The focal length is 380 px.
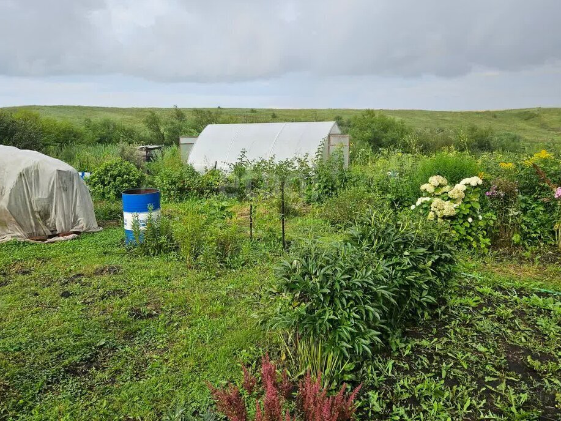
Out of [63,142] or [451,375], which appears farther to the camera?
[63,142]

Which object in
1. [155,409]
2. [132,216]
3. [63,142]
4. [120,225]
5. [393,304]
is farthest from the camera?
[63,142]

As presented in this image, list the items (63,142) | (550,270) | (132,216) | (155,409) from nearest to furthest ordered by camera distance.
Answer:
1. (155,409)
2. (550,270)
3. (132,216)
4. (63,142)

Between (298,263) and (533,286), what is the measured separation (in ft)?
10.4

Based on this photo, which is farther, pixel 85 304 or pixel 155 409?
pixel 85 304

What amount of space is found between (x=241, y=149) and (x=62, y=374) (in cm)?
950

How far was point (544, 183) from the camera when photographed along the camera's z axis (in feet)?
19.6

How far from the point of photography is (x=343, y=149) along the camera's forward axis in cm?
1069

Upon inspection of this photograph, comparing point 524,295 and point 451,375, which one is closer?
point 451,375

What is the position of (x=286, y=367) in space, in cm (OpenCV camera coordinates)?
(4, 124, 305)

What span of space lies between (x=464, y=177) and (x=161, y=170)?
8.28m

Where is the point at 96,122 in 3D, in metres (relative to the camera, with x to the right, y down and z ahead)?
(-13.04, -6.21, 26.78)

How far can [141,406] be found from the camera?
2733 mm

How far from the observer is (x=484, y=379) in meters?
2.89

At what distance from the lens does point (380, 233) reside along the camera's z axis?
3.68m

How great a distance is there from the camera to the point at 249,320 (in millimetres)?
3895

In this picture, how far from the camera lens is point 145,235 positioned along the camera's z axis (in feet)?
19.7

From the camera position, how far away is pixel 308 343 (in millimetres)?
2977

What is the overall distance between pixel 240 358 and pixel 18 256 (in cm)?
476

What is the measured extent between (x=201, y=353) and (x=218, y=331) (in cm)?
36

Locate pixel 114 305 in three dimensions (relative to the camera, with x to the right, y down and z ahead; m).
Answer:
(-1.88, 1.07, 4.27)

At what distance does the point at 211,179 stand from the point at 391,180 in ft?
16.2

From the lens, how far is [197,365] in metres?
3.20
